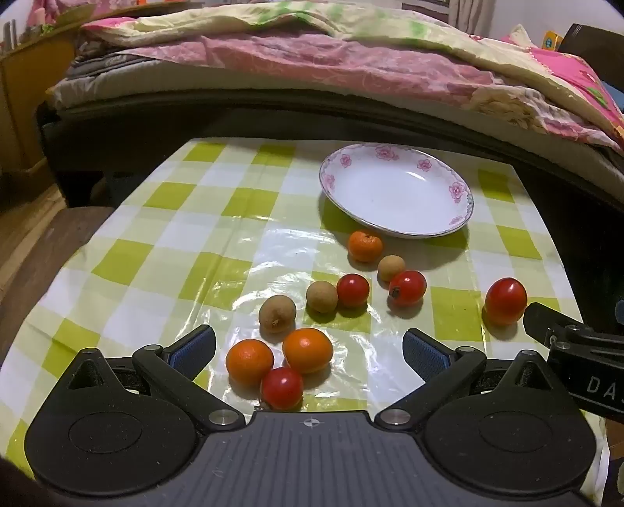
Question: What's the as-the-crow-flies distance from the point at 493,71 to the cherry tomato at 282,388 (cm)?
Answer: About 50.7 cm.

Question: Along the viewing direction, how far away is the checked tablecloth at 156,242 (cm)?
Answer: About 27.6 cm.

Question: Which has the larger distance to the camera, the point at 160,229 or the cherry tomato at 282,388?
Answer: The point at 160,229.

Question: The point at 91,190: less than 200 cm from camera?
Answer: Yep.

